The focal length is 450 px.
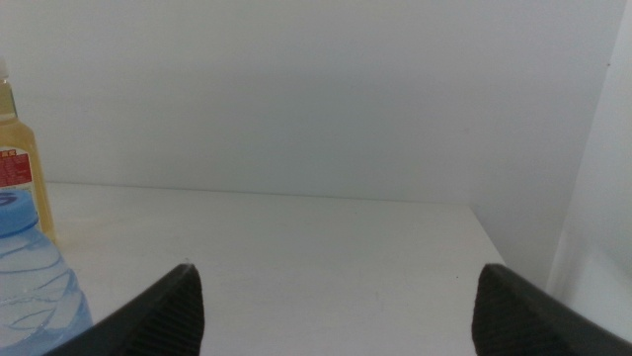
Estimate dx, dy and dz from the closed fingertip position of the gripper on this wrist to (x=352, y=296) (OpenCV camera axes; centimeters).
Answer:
(2.8, 8.5, 32.0)

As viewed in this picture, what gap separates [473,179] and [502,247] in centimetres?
12.5

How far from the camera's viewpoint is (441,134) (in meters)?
0.630

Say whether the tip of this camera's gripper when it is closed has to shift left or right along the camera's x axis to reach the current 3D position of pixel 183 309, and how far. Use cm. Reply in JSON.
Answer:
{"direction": "left", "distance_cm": 3.7}

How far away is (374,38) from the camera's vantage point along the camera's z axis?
0.589 meters

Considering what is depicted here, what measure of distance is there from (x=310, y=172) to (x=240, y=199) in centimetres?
11.0

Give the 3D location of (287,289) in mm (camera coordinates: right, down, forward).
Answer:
(-28, 111, 443)

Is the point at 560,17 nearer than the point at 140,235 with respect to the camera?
No

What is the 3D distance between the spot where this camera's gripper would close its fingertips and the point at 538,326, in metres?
0.048

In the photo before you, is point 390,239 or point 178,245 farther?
point 390,239

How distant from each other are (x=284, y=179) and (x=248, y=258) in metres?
0.201

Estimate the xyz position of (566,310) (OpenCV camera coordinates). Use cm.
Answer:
(5.1, 2.7, 9.1)

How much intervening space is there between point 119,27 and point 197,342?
0.596 m

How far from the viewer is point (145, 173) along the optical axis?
68.2 centimetres

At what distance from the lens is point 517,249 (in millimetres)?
688

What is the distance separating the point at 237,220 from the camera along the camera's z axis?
0.581m

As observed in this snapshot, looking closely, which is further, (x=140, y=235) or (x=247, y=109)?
(x=247, y=109)

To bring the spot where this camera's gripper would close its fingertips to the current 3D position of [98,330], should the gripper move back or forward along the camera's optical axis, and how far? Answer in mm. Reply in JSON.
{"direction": "back", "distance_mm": 36}

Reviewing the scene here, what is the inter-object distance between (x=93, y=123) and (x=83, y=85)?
0.180 feet

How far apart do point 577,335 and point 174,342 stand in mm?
80

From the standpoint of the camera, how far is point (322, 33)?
0.591 m

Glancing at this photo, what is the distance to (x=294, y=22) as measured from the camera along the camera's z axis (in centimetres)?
58.8

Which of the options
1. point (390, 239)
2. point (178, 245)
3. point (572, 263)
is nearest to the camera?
point (178, 245)

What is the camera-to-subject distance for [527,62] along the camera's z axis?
0.587 meters

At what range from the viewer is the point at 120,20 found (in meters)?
0.601

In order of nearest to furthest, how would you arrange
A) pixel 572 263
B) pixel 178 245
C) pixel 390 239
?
pixel 178 245, pixel 390 239, pixel 572 263

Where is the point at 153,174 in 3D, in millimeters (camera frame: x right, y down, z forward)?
(-248, -4, 682)
